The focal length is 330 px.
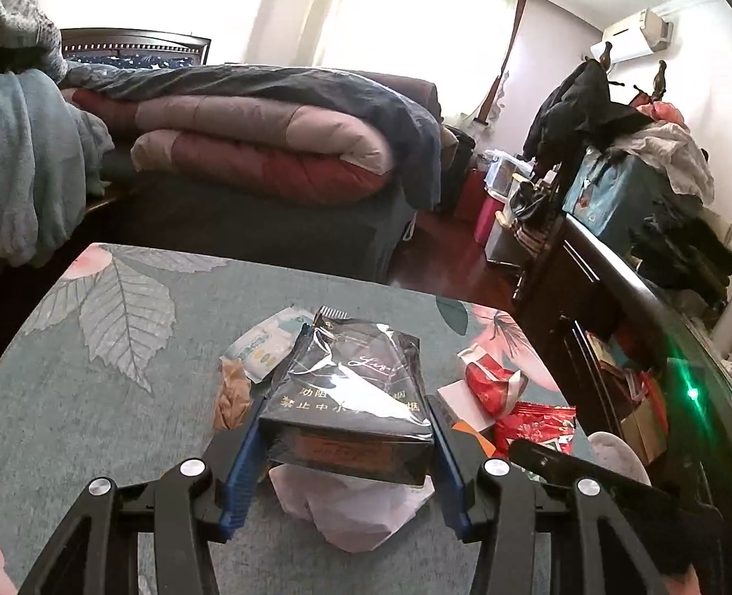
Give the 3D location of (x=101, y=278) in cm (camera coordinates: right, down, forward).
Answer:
(-26.6, -2.5, 25.5)

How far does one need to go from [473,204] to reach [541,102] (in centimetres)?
126.6

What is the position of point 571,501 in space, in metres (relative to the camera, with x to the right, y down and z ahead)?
(0.052, 0.049, 0.058)

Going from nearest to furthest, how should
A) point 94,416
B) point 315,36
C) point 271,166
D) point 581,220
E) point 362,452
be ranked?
point 362,452 → point 94,416 → point 271,166 → point 581,220 → point 315,36

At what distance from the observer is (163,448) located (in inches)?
6.31

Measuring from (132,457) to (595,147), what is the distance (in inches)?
57.20

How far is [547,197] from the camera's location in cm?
152.4

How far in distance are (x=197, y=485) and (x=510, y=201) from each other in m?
2.107

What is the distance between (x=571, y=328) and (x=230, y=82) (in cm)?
115.5

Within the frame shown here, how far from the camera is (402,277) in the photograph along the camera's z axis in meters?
1.613

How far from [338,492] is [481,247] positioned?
249.7 centimetres

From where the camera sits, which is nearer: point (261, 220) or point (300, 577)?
point (300, 577)

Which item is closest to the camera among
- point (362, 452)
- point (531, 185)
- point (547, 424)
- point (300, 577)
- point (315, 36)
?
point (362, 452)

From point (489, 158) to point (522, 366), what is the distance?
2.558m

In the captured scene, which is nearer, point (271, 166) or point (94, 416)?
point (94, 416)

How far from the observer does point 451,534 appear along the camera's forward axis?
171mm

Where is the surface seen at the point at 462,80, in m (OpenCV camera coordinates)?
(0.888, -1.952, 2.410)

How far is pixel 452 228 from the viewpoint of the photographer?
8.459 ft

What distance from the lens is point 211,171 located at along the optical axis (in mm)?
532

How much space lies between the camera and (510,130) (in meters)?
2.548

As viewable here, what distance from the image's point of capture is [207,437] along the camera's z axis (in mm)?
179

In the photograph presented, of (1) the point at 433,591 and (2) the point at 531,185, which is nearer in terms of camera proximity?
(1) the point at 433,591

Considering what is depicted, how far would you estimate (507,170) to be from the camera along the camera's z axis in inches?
83.87
